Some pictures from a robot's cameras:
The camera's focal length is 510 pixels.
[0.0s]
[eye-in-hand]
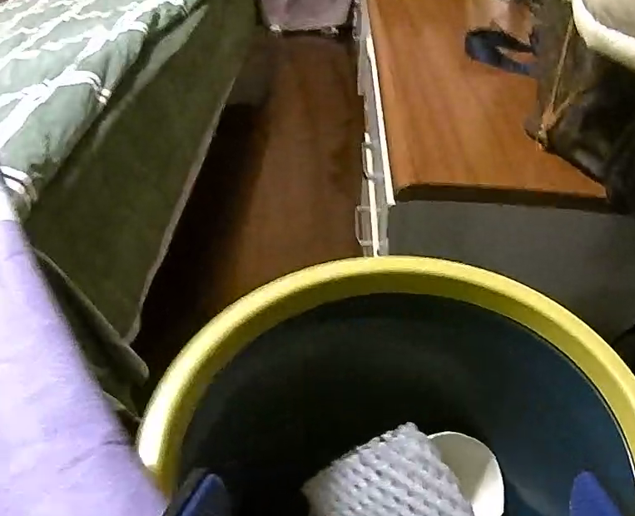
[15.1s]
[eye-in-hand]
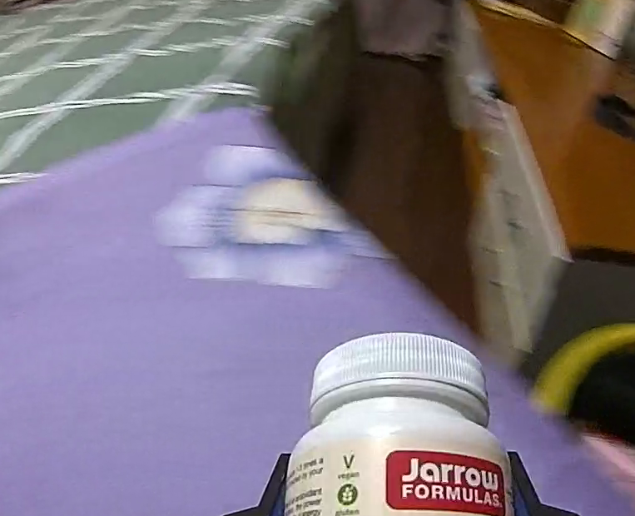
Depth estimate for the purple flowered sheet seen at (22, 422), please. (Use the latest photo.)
Around 9 inches.
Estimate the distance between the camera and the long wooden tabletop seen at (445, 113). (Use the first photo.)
Its depth is about 27 inches.
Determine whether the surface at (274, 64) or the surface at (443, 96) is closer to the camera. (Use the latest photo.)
The surface at (274, 64) is closer.
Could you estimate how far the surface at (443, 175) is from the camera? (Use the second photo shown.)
Maybe 72 inches.
